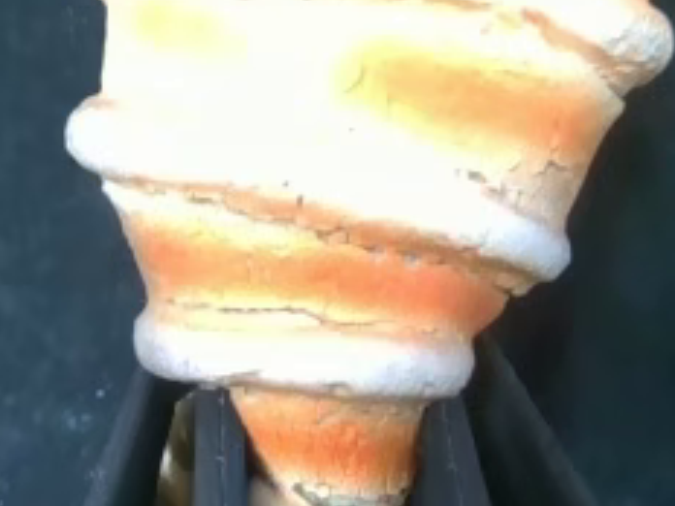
In camera coordinates, the ridged orange-and-cream bread roll @ (x=368, y=82) has a depth of 8.7 centimeters.
Relative to the camera, the spot at (x=327, y=385) sits at a depth of 9.0 centimeters.
The camera's distance to the spot at (x=539, y=187) comes out to 9.6 centimeters.
From the camera's viewpoint, the closer of the spot at (x=263, y=158) and the spot at (x=656, y=263) is the spot at (x=263, y=158).
The spot at (x=347, y=74) sits 8.7 centimeters from the camera.
